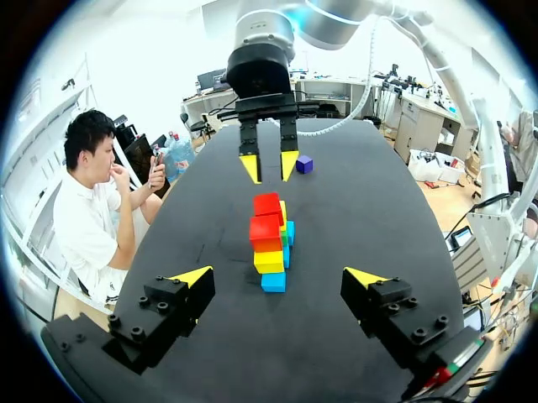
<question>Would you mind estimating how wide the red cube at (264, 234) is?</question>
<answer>31 mm</answer>
